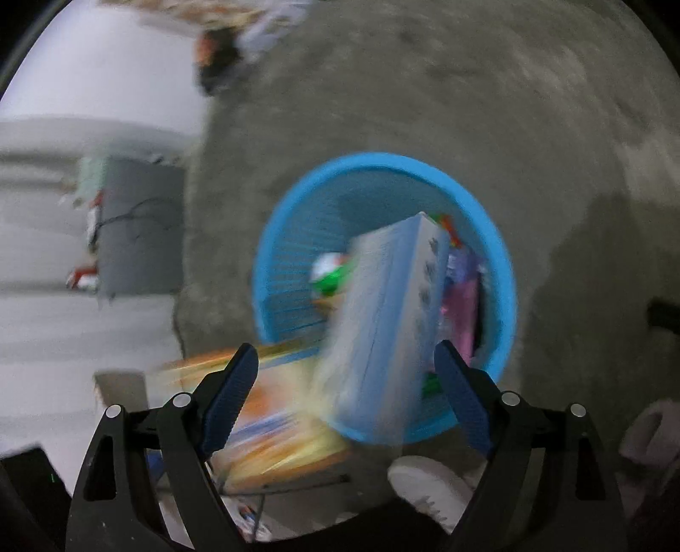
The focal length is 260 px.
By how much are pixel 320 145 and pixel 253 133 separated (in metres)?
0.300

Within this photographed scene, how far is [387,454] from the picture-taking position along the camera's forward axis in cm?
41.5

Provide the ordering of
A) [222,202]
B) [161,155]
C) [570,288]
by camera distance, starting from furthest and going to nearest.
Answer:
[161,155], [222,202], [570,288]

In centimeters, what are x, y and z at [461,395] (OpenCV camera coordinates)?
(4.3, 4.3, 8.4)

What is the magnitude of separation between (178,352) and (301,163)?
41.46 inches

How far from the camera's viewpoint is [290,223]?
0.267 meters

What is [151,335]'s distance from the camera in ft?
3.024

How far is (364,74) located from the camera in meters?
0.420

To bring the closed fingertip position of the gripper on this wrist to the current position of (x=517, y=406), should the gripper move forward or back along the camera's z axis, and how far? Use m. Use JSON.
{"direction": "back", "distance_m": 0.063}

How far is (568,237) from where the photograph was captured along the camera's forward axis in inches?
9.86

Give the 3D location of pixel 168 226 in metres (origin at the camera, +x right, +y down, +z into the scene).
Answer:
(-0.744, -0.230, 0.888)

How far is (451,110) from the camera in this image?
1.092 feet

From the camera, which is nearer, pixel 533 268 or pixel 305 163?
pixel 533 268

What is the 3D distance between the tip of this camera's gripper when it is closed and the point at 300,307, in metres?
0.174

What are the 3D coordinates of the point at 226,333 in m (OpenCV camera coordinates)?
(-0.367, 0.159, 0.728)

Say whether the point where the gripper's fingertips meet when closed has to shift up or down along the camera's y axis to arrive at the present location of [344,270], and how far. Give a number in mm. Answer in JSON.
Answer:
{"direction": "up", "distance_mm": 48}

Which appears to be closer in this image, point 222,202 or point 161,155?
point 222,202

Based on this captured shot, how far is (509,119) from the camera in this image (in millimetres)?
279

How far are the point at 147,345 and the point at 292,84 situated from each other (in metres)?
1.172

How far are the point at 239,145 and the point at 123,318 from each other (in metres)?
0.873

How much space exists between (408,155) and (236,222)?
1.680ft

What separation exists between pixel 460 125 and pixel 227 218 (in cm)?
66.2

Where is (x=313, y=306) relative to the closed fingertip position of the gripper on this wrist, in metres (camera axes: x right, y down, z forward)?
(-0.041, -0.007, 0.176)

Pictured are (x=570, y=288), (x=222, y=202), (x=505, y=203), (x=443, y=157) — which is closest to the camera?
(x=570, y=288)

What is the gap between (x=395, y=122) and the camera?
1.289 ft

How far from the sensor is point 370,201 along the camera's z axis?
0.257 meters

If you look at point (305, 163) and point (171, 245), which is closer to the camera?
point (305, 163)
